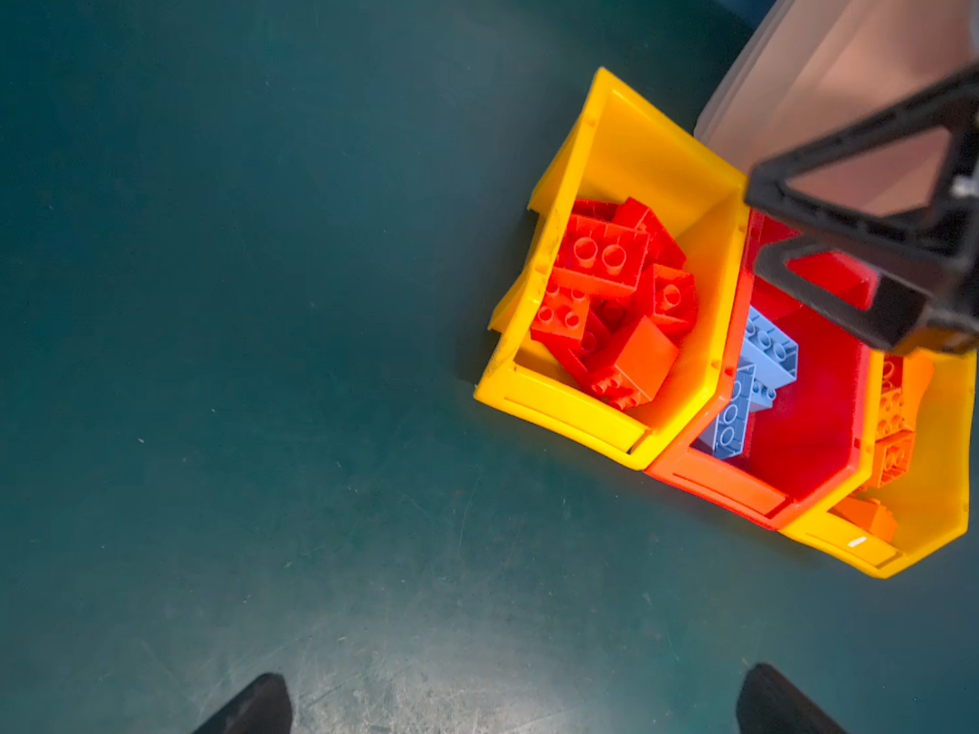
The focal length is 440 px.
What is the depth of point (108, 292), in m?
0.221
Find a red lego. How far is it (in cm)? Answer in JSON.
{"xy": [631, 366], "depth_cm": 25.4}
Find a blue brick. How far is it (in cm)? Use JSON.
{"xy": [767, 349], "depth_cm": 31.3}
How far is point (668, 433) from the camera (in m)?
0.269
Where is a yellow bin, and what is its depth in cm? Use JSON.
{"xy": [626, 153], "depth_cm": 26.8}
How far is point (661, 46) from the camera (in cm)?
37.3
